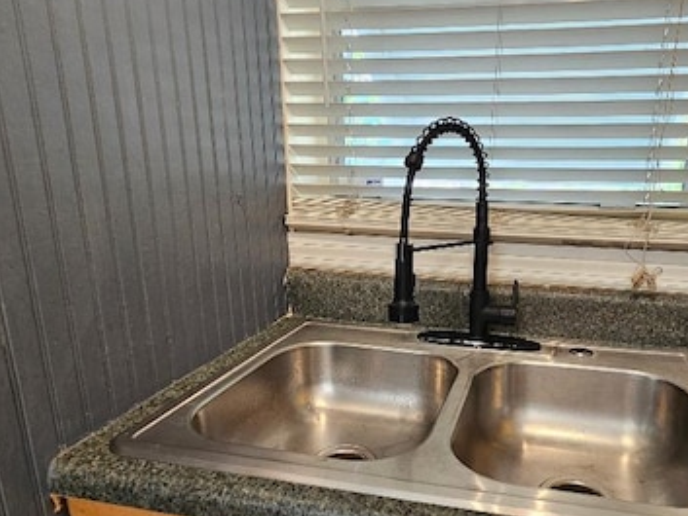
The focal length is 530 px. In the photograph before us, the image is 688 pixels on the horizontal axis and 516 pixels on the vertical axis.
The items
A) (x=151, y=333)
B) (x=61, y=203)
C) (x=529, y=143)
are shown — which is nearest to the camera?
(x=61, y=203)

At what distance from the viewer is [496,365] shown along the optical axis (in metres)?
0.95

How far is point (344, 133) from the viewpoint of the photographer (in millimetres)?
1227

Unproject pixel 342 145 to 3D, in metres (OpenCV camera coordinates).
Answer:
(0.01, -0.25, 1.24)

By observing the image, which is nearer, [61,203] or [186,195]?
[61,203]

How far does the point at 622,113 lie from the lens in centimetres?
98

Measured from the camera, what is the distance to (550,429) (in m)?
0.93

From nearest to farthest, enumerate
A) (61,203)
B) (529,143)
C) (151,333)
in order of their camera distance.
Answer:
1. (61,203)
2. (151,333)
3. (529,143)

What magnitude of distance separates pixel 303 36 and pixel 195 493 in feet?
3.09

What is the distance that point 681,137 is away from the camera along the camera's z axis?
94cm

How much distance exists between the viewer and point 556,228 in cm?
106

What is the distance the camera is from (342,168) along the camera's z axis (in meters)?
1.25

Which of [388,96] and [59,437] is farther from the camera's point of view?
[388,96]

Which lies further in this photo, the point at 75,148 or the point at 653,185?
the point at 653,185

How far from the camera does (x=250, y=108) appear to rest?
3.68 feet

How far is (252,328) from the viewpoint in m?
1.14

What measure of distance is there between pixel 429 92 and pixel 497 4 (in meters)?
0.21

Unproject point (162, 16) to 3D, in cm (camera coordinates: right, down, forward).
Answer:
(-26, -36, 87)

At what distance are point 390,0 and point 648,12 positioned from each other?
0.51 m

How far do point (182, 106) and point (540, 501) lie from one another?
2.56ft

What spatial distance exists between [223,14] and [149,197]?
1.26 feet

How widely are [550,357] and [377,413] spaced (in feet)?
1.18

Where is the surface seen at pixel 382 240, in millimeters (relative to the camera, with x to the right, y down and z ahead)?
(97, -38, 1212)
